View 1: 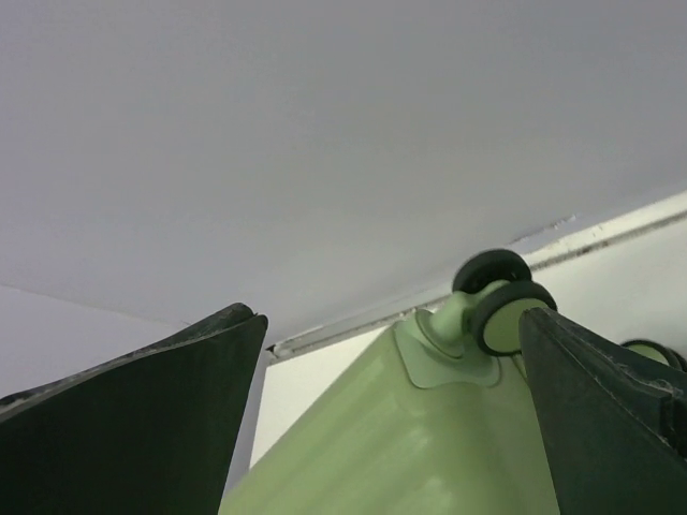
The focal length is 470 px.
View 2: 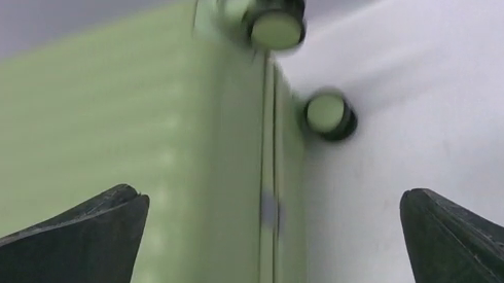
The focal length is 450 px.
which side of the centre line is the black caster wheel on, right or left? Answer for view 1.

right

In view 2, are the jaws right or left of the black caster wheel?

left

